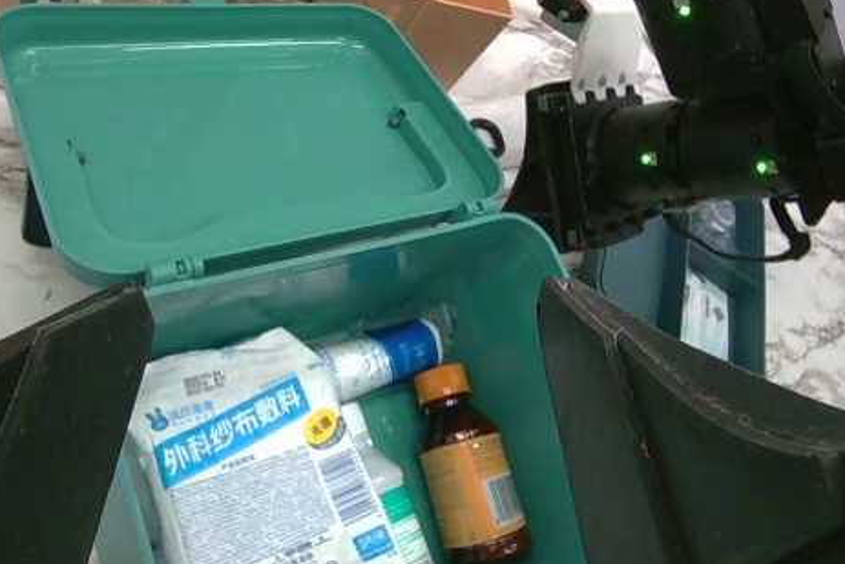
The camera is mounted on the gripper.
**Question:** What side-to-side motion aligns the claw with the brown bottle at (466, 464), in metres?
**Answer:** 0.052 metres to the right

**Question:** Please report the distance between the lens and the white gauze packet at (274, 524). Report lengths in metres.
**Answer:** 0.274 metres

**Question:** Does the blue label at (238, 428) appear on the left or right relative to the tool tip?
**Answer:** Left

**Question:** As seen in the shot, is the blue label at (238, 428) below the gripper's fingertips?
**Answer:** Yes

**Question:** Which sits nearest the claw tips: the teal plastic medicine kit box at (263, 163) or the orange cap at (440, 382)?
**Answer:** The teal plastic medicine kit box

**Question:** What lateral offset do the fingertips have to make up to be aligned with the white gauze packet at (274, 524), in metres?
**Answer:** 0.032 metres to the left

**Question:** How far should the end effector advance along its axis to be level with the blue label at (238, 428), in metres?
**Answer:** 0.035 metres

